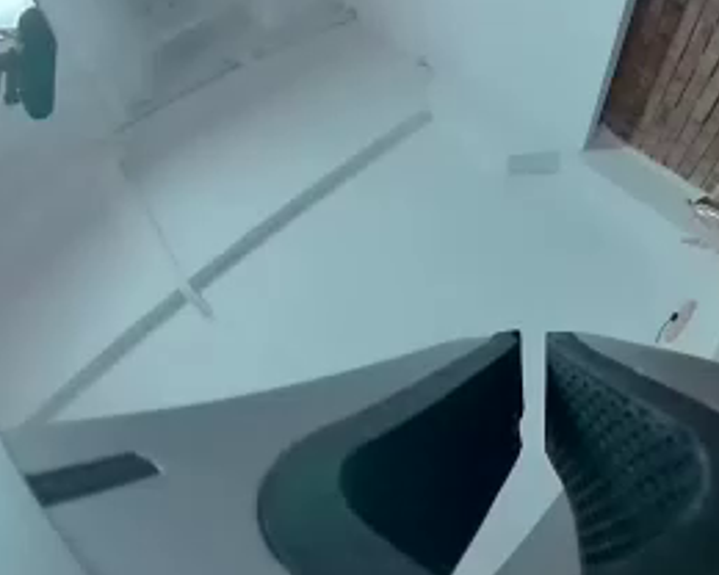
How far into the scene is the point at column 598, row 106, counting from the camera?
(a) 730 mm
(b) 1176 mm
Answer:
b
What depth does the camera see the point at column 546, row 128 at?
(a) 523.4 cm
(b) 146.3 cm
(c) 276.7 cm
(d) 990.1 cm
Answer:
b
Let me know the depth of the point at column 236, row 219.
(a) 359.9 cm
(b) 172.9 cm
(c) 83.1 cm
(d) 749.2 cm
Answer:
b
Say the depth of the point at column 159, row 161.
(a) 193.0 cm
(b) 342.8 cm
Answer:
a
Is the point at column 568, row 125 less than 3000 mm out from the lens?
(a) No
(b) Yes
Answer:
b
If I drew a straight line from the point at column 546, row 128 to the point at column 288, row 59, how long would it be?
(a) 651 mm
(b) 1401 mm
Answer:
b
